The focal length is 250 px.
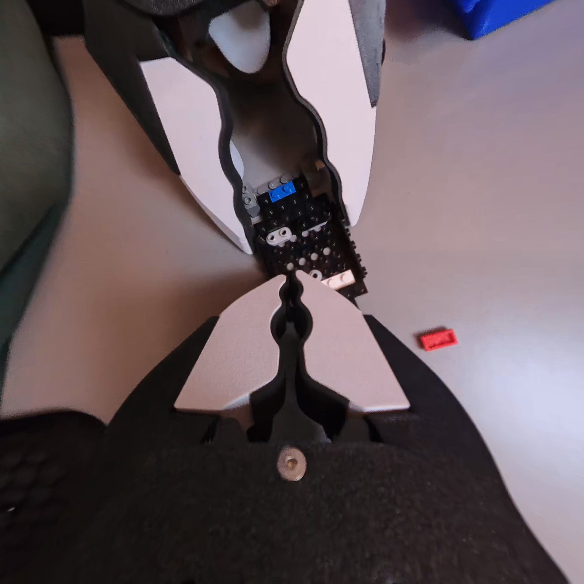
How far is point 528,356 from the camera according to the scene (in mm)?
122

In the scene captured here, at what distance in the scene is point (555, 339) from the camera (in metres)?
0.120

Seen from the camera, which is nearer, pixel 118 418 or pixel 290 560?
pixel 290 560

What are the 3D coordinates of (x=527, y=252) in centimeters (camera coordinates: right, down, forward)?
(12.2, -2.1, 12.7)

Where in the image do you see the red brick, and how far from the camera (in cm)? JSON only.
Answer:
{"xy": [438, 340], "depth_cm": 12.8}

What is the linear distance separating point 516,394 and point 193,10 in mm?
212

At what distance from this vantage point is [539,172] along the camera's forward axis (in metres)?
0.129

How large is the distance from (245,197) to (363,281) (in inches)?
3.49

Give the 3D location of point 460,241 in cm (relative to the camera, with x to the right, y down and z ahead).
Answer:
(9.2, -2.7, 13.4)

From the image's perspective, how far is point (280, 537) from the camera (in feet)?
0.133

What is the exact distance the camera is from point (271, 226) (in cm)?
15.2

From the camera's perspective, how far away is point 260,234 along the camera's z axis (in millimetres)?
154

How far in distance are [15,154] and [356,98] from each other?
0.222 m

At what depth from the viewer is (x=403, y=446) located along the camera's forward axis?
0.056 m

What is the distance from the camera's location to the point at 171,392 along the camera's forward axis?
0.221 ft

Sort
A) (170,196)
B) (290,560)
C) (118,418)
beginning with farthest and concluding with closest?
(170,196) → (118,418) → (290,560)

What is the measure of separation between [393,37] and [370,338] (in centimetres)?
19.0
